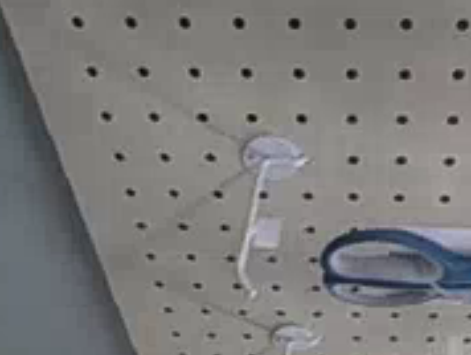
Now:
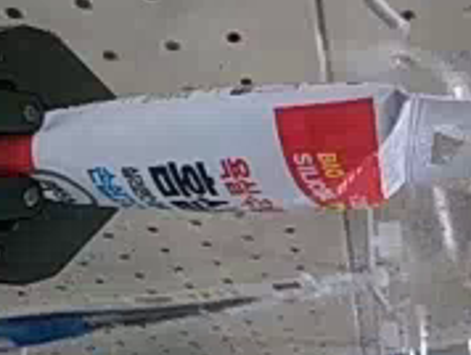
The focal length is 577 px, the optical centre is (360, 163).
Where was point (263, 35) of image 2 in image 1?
out of view
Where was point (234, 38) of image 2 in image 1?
out of view
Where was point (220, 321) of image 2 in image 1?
out of view
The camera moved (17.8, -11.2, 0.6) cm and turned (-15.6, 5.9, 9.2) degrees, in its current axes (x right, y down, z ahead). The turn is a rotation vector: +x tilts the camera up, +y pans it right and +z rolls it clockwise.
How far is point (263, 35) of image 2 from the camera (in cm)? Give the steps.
Same point in image 1: out of view, so can't triangulate
Estimated depth ≈ 26.8 cm
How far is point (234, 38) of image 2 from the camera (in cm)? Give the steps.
Same point in image 1: out of view, so can't triangulate
Estimated depth ≈ 26.7 cm
